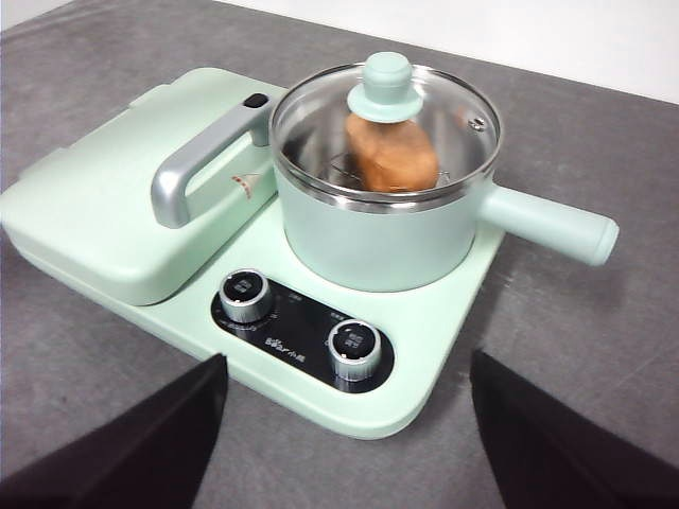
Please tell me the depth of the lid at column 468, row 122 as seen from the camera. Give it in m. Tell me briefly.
Around 0.334 m.
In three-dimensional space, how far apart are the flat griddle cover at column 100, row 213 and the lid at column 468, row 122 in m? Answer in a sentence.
That's roughly 0.273 m.
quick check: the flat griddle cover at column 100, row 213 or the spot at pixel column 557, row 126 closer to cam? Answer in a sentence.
The flat griddle cover at column 100, row 213 is nearer the lens.
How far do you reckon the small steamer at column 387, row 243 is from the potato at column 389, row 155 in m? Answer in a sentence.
That's roughly 0.061 m.
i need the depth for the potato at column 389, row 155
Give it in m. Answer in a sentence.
That's 0.321 m.
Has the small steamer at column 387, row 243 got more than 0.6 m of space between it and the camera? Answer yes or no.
No
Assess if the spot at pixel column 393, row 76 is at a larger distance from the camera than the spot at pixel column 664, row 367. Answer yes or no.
No
